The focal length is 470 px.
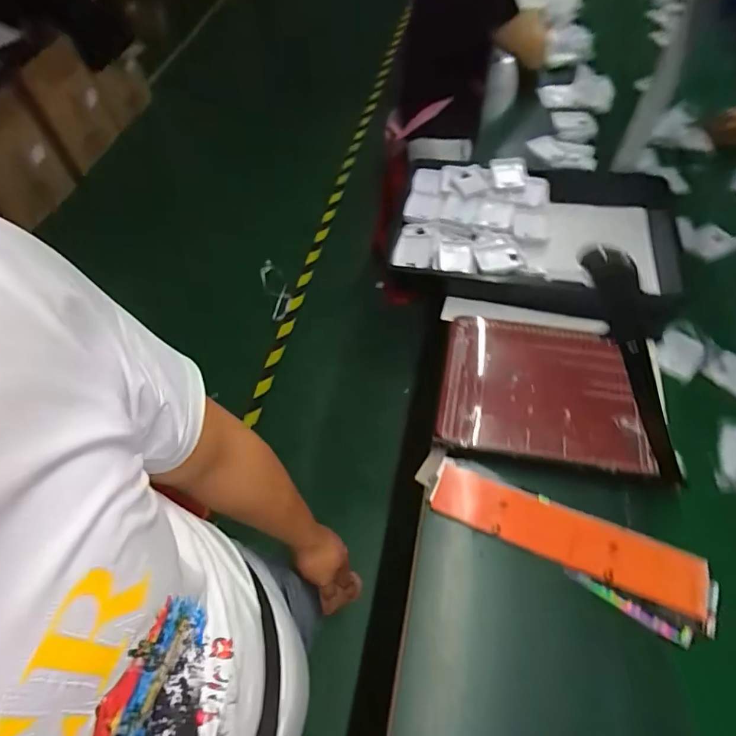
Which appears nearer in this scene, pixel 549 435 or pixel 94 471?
pixel 94 471

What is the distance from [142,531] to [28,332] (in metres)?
0.11

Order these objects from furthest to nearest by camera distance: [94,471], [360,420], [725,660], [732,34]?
1. [360,420]
2. [732,34]
3. [725,660]
4. [94,471]

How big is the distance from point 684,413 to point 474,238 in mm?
506

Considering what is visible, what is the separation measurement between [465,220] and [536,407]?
47.6 cm

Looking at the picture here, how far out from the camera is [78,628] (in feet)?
0.64

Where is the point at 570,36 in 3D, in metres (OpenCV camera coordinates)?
(0.550, -0.896, 1.287)

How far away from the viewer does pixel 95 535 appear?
20.7 cm

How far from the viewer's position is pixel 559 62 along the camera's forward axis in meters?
1.28

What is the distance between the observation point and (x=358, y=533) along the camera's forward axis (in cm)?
159.5

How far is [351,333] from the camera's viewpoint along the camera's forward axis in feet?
6.49

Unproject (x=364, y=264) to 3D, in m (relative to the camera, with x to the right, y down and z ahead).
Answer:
(-0.014, -0.452, 2.055)

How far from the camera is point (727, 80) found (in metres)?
1.19

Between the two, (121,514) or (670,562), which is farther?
(670,562)

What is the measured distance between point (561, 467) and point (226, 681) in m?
0.56

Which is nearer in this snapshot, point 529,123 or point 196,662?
point 196,662

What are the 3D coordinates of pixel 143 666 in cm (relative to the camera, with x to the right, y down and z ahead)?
(-11.8, 15.7, 24.1)

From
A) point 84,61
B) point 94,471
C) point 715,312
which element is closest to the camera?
point 94,471

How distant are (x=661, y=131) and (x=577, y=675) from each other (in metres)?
1.23

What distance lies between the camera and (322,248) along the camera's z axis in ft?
6.87

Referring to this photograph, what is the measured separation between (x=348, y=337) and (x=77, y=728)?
1.79 metres

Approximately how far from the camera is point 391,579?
5.038 feet

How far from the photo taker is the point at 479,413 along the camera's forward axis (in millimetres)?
752
